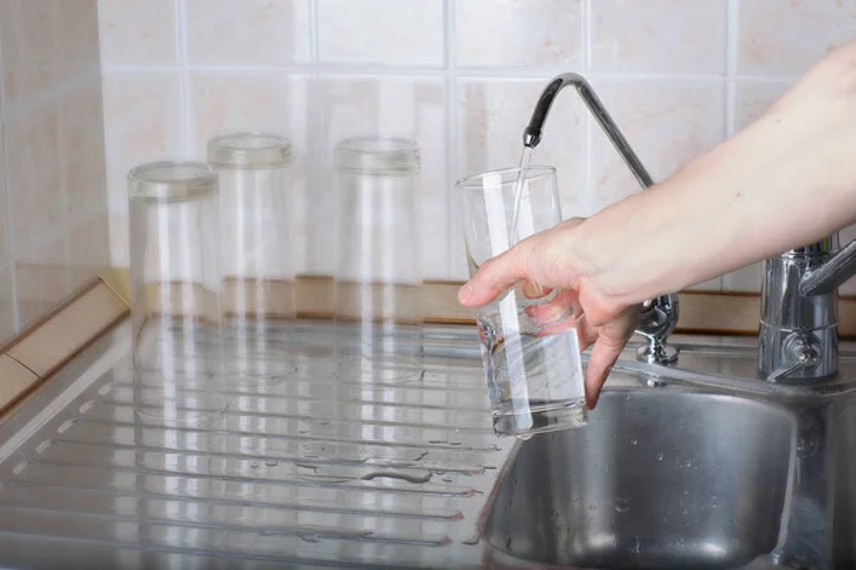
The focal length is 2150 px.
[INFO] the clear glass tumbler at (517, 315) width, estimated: 0.06 meters
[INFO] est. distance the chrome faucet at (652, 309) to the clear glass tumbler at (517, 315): 0.25 meters
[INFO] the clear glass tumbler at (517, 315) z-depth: 1.28 meters
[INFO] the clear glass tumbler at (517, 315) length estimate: 0.16 meters
